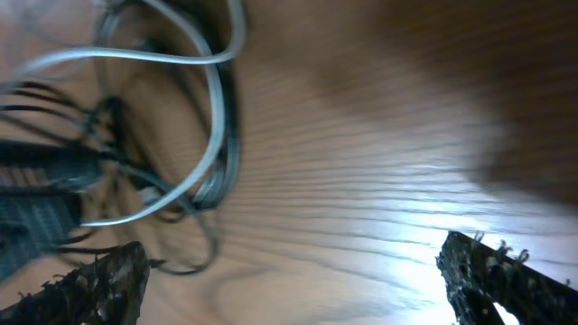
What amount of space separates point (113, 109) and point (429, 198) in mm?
277

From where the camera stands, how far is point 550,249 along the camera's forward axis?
0.344 feet

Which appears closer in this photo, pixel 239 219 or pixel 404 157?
pixel 404 157

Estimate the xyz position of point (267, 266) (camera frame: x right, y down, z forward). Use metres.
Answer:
(-0.013, 0.071, 0.198)

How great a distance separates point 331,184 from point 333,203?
1.0cm

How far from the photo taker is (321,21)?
13.4 cm

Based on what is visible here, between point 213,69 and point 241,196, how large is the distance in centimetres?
8.3

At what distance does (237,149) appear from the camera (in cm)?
18.7

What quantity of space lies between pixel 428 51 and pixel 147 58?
0.19 meters

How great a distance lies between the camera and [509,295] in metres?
0.07

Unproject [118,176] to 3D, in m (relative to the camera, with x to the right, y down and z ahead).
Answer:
(-0.173, 0.016, 0.301)

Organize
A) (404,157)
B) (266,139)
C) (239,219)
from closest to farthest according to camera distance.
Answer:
(404,157)
(266,139)
(239,219)

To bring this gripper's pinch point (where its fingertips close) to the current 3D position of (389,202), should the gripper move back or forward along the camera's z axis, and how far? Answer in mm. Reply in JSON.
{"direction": "forward", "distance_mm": 42}

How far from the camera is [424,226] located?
0.426 ft

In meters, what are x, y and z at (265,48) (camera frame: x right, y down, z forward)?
(-0.011, -0.060, 0.157)

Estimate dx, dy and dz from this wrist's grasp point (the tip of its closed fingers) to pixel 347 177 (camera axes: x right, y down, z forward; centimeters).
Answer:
(3.1, -2.7, 5.2)

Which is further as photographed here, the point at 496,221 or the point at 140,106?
the point at 140,106

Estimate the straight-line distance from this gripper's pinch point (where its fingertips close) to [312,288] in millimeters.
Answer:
95

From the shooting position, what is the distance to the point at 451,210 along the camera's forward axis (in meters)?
0.12

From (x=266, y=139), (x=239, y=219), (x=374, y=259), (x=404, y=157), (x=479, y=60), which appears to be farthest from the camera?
(x=239, y=219)

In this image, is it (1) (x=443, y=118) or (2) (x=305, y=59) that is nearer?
(1) (x=443, y=118)

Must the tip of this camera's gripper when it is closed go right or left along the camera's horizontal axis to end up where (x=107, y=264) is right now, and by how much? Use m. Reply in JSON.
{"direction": "left", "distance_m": 0.046}

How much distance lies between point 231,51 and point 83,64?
21.0 cm

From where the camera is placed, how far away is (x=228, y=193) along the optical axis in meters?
0.20

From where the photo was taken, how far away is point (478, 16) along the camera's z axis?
0.332 ft

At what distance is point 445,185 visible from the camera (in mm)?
121

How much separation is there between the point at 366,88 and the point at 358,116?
13 millimetres
